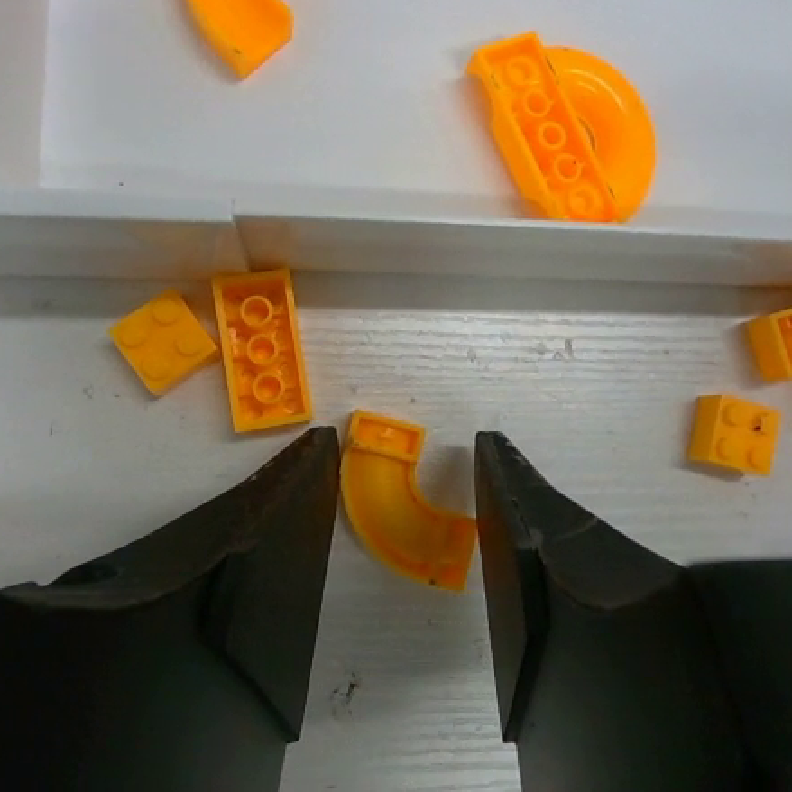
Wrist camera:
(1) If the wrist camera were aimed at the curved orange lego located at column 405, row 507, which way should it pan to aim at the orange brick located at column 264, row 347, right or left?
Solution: left
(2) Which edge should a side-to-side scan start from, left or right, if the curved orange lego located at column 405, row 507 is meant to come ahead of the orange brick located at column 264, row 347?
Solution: right
